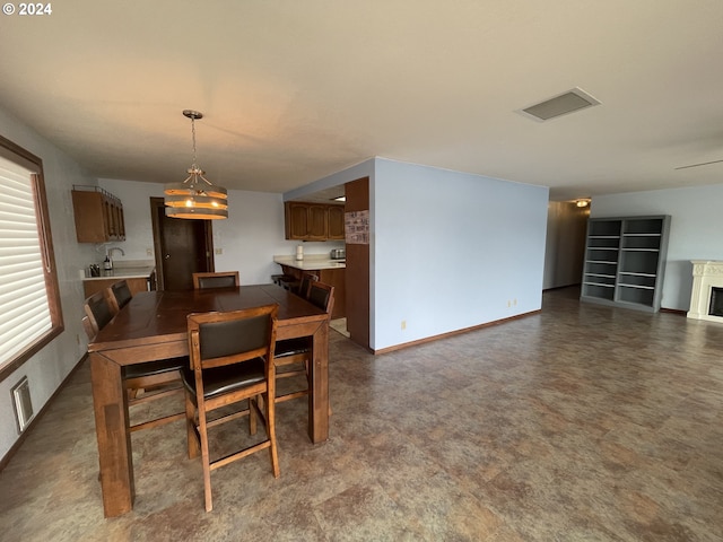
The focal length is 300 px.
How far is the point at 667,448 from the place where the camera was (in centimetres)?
204

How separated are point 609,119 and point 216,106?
285 cm

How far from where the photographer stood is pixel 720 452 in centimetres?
201

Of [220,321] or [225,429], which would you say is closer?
[220,321]

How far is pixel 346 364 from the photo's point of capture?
3367 mm

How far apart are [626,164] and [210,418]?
17.1 ft

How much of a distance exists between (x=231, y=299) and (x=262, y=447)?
1.22 m

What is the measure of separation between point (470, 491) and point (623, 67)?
7.95 ft

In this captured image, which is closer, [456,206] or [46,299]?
[46,299]

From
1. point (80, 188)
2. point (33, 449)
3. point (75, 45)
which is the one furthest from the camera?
point (80, 188)

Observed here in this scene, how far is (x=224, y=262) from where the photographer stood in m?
5.61

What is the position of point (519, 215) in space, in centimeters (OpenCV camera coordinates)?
(257, -91, 491)

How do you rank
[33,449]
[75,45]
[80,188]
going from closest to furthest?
1. [75,45]
2. [33,449]
3. [80,188]

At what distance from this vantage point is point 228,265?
5664 mm

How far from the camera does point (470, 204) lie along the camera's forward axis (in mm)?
4273

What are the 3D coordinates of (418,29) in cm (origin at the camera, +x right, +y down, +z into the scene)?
(25, -104, 131)

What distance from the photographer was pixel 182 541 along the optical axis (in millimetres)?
1397

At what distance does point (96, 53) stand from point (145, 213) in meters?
4.11

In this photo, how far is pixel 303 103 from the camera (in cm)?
199

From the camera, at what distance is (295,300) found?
2441 mm

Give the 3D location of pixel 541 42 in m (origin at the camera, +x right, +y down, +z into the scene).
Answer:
(0.82, -1.04, 1.38)

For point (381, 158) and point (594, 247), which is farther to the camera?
point (594, 247)

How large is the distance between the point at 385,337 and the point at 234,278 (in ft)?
6.09
